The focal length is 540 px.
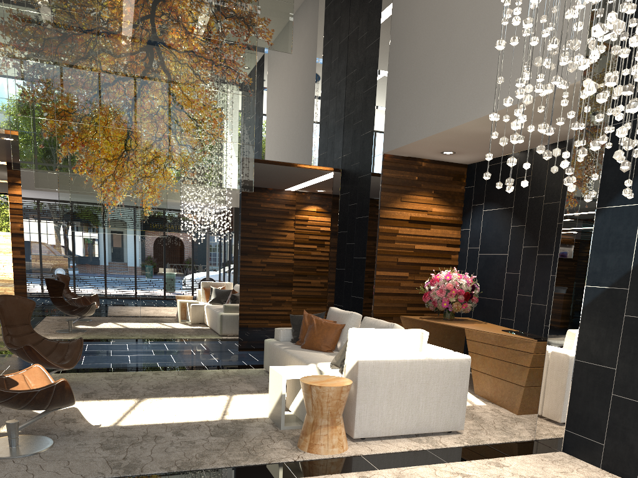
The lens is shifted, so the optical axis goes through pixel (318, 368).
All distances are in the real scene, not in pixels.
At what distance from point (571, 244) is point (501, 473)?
1.85m

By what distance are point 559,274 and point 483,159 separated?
11.0 feet

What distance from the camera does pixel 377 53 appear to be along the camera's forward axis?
22.9 ft

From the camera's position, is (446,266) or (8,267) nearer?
(446,266)

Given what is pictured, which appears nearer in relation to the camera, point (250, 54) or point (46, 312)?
point (250, 54)

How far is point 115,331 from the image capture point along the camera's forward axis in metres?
7.49

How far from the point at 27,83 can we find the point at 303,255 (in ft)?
20.3

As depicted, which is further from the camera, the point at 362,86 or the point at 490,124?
the point at 362,86

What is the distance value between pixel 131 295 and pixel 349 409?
450 centimetres

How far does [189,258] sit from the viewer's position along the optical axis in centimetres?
765

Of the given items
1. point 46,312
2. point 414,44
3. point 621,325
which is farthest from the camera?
point 46,312

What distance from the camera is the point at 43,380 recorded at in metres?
3.99

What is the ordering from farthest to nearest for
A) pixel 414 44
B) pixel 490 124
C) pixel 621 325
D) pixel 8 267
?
pixel 8 267
pixel 414 44
pixel 490 124
pixel 621 325

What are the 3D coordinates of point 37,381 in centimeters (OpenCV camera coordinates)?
(-208, 10, 396)

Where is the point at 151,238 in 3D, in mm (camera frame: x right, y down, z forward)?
(-2308, -1794, 7413)

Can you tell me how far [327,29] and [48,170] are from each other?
4.43 m

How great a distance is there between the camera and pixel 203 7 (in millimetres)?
6261

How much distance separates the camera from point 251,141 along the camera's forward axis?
6.74 metres

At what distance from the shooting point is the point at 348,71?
7.84 meters

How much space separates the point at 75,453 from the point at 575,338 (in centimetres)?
373

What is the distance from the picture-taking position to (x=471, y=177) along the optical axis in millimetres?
7275

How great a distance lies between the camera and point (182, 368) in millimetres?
6704

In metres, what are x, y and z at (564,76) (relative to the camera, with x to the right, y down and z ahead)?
(1.89, -2.24, 4.13)
